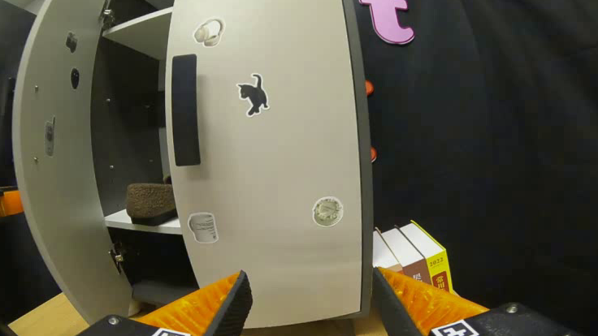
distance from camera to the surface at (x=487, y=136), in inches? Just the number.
30.7

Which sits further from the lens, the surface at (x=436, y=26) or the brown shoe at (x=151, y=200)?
surface at (x=436, y=26)

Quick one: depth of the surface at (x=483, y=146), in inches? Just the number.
31.0

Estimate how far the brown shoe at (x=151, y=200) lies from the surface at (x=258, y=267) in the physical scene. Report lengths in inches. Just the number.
8.8

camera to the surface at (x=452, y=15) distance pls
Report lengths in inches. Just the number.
29.6

